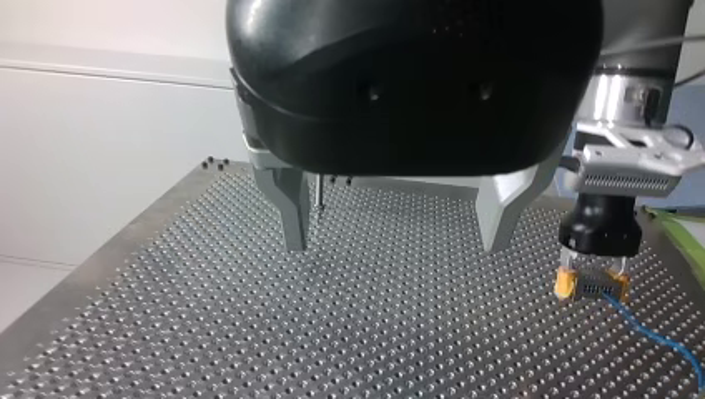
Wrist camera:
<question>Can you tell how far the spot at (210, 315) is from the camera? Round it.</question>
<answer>56 cm, roughly.</answer>
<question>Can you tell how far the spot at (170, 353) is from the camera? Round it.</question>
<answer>50 cm, roughly.</answer>
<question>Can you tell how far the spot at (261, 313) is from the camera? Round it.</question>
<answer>57 cm, roughly.</answer>
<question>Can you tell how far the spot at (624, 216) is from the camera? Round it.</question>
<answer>47 cm, roughly.</answer>
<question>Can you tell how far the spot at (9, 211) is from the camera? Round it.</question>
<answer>170 cm, roughly.</answer>
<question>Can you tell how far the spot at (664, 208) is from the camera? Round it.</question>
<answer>92 cm, roughly.</answer>
